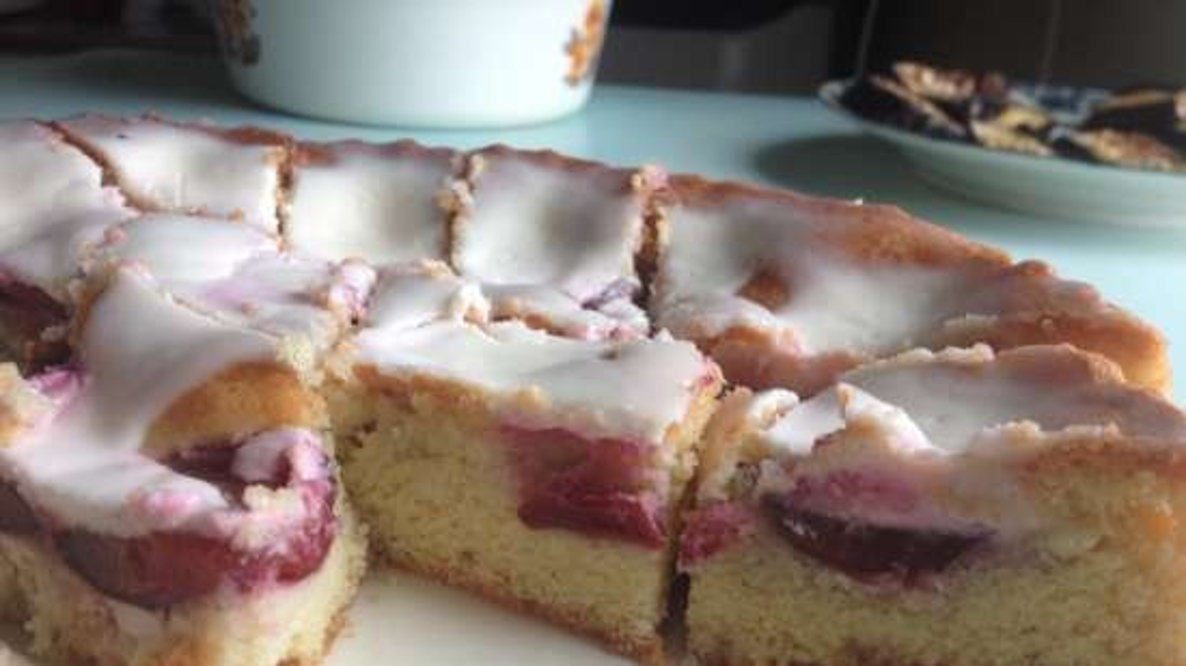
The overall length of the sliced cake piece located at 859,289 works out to 80 millimeters.
